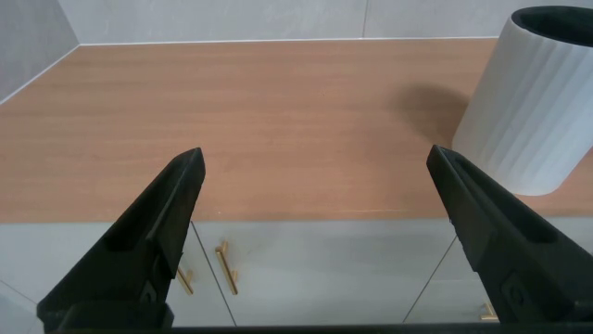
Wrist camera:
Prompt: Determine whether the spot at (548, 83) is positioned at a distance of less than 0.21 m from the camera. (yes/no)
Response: no

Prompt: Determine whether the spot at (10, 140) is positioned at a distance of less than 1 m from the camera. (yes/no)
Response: yes

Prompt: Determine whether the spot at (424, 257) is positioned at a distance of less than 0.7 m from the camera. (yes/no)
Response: yes

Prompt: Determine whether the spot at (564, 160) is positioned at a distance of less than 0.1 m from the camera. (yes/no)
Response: no

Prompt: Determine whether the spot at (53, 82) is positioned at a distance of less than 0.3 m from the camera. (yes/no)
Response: no

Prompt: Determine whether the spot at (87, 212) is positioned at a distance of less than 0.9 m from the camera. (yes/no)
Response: yes

